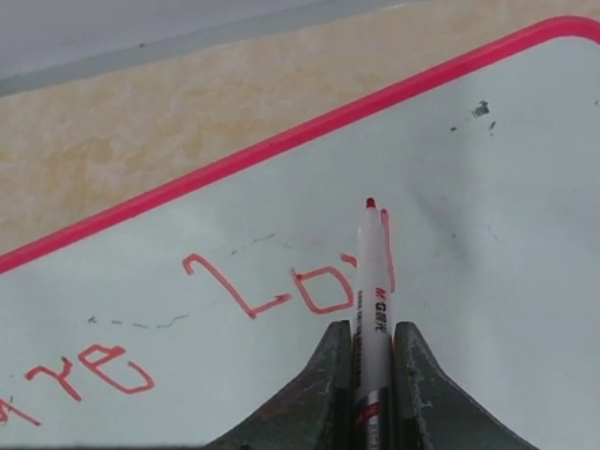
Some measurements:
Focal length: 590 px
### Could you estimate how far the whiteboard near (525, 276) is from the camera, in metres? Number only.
0.231

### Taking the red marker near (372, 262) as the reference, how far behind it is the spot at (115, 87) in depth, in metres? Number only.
0.433

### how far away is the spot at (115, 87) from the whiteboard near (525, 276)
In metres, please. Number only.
0.470

